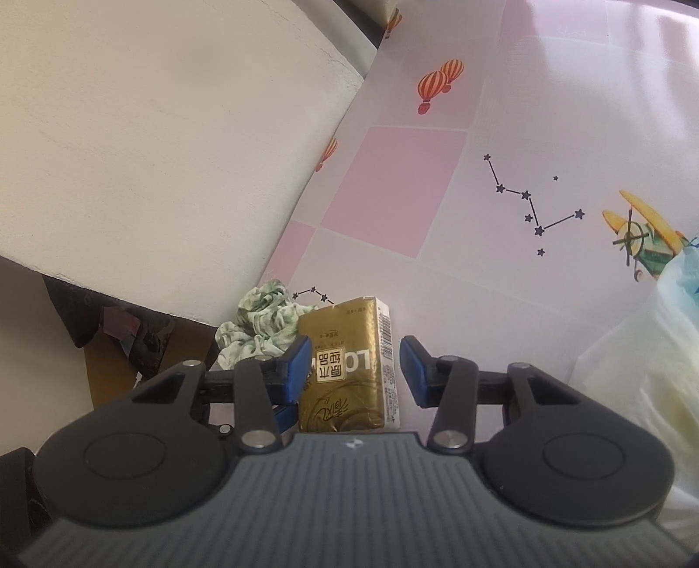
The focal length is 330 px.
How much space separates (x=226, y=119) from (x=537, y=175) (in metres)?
0.225

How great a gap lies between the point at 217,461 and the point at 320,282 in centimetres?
19.6

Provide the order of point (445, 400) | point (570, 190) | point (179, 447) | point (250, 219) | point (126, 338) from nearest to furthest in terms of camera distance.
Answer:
point (179, 447), point (445, 400), point (570, 190), point (250, 219), point (126, 338)

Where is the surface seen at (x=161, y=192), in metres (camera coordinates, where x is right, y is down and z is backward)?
(-0.144, -0.055, -0.208)

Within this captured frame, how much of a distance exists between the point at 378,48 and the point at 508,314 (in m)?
0.300

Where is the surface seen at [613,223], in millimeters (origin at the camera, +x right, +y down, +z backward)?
(139, -24, -135)

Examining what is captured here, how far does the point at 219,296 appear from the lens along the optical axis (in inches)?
10.81

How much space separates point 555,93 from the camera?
169 millimetres

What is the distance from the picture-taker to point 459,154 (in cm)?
20.6

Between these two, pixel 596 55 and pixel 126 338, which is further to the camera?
pixel 126 338

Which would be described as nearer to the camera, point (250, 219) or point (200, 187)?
point (200, 187)

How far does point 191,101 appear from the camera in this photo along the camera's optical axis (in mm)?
197

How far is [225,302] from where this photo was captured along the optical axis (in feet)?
0.922

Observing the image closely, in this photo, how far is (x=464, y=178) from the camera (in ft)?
0.652

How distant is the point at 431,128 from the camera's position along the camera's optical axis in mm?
226

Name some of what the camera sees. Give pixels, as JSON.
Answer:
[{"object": "tied white plastic bag", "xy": [655, 350]}]

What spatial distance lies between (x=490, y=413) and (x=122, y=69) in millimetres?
304

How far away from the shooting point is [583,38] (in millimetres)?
158
